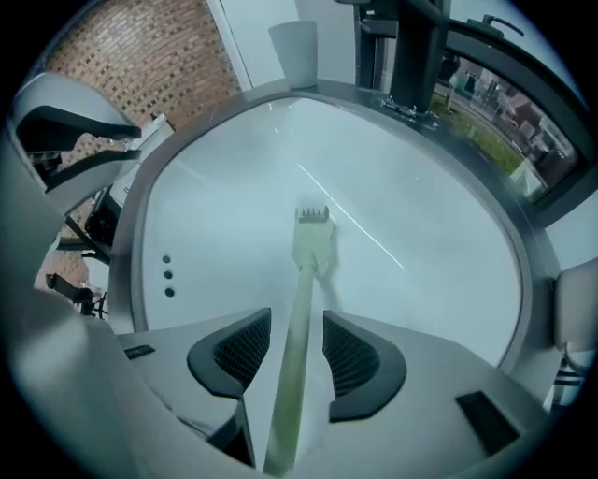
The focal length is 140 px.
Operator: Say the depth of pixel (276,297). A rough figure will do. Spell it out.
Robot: Seven inches
